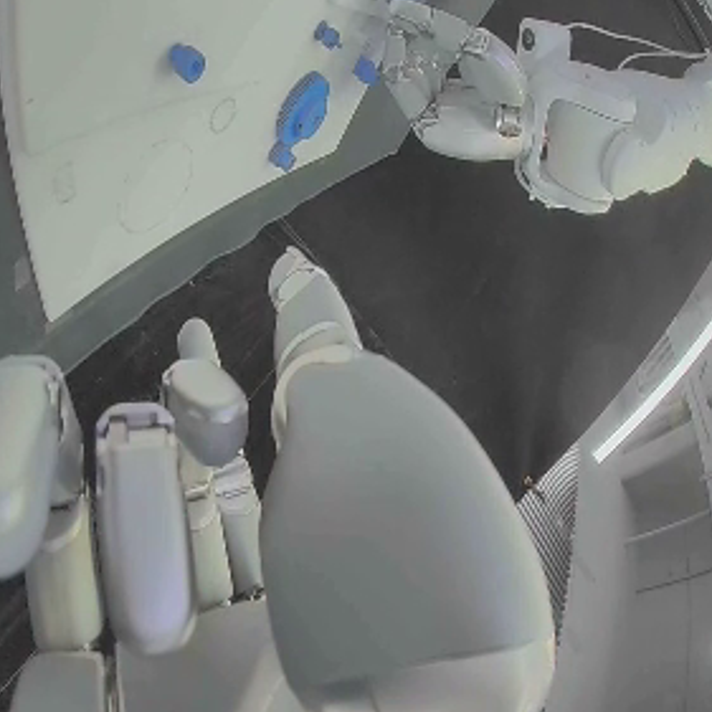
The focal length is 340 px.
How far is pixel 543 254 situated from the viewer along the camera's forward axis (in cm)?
98.4

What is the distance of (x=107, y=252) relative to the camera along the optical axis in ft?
0.606

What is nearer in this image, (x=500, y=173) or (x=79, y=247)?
(x=79, y=247)

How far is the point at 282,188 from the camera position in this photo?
0.386m

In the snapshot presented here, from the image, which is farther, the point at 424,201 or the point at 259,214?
the point at 424,201

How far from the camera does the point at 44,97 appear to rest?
0.078 meters

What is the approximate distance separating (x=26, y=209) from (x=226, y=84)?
0.134 m

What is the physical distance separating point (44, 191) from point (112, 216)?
57 mm

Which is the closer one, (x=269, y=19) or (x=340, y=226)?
(x=269, y=19)

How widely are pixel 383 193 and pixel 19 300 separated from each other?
967 mm

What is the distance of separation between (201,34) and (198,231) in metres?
0.174

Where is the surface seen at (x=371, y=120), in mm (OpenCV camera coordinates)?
(32, -286, 483)

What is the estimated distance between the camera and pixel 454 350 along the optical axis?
3.577ft

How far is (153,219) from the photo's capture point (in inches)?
8.26

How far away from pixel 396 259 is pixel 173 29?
95.2cm

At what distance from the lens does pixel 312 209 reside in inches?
39.80

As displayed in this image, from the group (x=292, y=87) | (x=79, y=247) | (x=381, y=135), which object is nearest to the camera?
(x=79, y=247)

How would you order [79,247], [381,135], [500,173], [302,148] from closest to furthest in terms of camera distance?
1. [79,247]
2. [302,148]
3. [381,135]
4. [500,173]

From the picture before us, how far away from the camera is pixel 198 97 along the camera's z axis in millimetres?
171

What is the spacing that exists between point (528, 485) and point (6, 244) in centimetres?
144.5

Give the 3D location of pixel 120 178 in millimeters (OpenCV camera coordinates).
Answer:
(-131, -86, 157)

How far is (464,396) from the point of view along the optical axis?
44.37 inches

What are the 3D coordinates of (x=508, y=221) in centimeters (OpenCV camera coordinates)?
(46.3, -32.4, 97.2)
